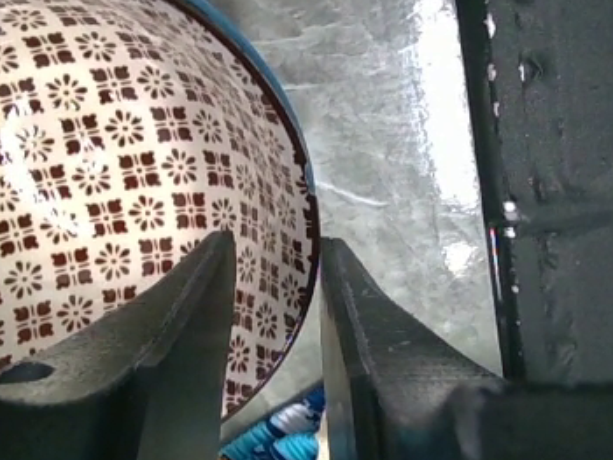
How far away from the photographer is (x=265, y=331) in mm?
159

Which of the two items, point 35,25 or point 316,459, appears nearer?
point 35,25

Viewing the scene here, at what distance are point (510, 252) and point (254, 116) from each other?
0.354 ft

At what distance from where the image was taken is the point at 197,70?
0.529 ft

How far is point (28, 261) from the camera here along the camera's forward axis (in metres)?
0.187

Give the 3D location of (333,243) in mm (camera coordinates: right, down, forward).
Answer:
(5, 3, 138)

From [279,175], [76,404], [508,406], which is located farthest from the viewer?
[279,175]

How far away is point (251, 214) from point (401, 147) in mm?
59

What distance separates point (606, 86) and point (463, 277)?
73 mm

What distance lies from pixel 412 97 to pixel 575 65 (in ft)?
0.158

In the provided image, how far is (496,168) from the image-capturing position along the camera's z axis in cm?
20.9

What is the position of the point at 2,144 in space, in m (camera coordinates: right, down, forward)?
(-0.081, -0.023, 0.180)

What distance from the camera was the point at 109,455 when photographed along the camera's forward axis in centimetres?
6.3

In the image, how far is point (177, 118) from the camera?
0.582 feet

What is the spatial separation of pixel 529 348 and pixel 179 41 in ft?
0.511

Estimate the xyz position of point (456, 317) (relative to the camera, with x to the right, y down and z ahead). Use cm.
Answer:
(4.9, 2.8, 23.0)

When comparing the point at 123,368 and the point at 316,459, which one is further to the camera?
the point at 316,459

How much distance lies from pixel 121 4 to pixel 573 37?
12.6 cm

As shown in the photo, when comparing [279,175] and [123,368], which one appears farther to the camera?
[279,175]

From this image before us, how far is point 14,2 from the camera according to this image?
0.488 ft

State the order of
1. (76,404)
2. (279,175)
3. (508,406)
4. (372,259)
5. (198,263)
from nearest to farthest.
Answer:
(508,406)
(76,404)
(198,263)
(279,175)
(372,259)

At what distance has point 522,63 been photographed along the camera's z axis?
0.642 ft

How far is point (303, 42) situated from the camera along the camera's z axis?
192mm
